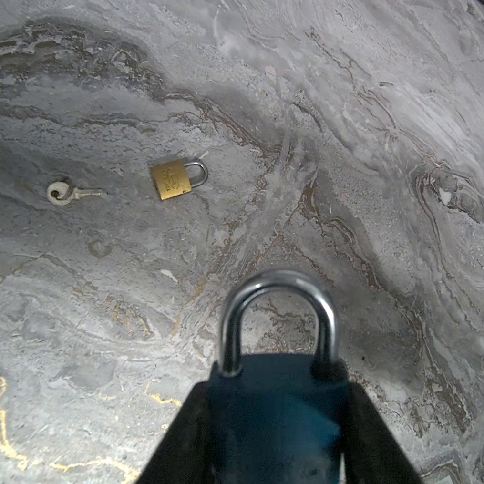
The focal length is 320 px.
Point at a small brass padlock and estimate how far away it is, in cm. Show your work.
Location: (171, 179)
Endpoints: (155, 184), (206, 168)
Span in the image = √((206 − 155)² + (184 − 168)²) = 53 px
True span ≈ 4.4 cm
Distance from the camera = focal length × true span / span in the image = 320 × 4.4 / 53 = 26.6 cm
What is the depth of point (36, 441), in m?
0.20
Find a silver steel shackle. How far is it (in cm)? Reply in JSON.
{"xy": [270, 280], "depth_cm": 8.1}
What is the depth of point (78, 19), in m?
0.24
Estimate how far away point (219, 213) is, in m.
0.27
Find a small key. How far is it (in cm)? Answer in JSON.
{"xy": [60, 193], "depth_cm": 22.0}
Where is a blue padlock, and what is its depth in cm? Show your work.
Location: (276, 396)
Endpoints: (209, 384), (348, 384)
Span in the image = 348 − 209 = 139 px
True span ≈ 3.6 cm
Distance from the camera = focal length × true span / span in the image = 320 × 3.6 / 139 = 8.3 cm
